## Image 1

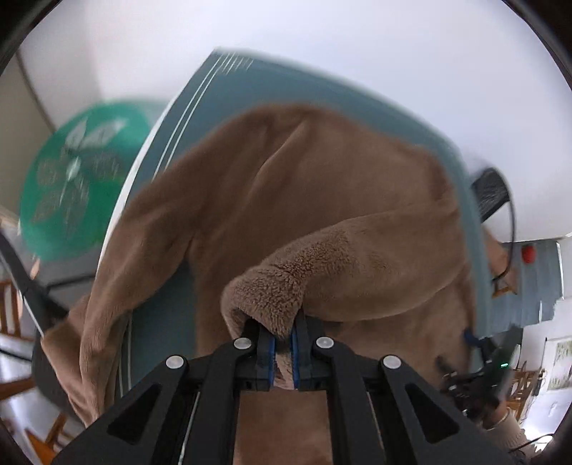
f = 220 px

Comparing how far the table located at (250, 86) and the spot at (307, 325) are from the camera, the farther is the table located at (250, 86).
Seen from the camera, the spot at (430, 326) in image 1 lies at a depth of 24.3 cm.
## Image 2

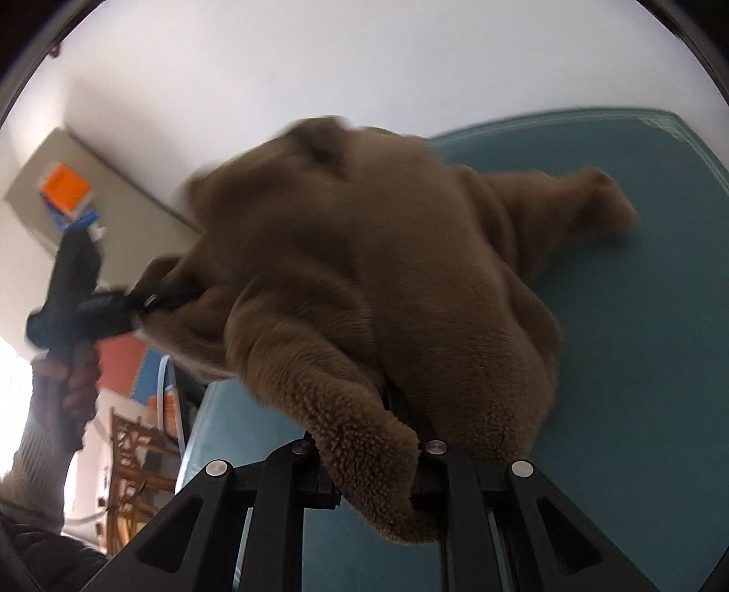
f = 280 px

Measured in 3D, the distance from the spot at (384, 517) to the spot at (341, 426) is 3.0 cm.
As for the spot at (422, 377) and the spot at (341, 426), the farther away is the spot at (422, 377).
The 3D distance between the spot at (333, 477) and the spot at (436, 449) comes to 3.1 cm.
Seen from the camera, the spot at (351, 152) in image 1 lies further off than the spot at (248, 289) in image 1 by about 19.2 cm.
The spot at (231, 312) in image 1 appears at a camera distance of 10.0 cm.
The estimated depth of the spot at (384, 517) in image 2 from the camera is 6.4 cm.
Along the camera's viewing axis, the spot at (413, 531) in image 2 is 6.3 cm out.
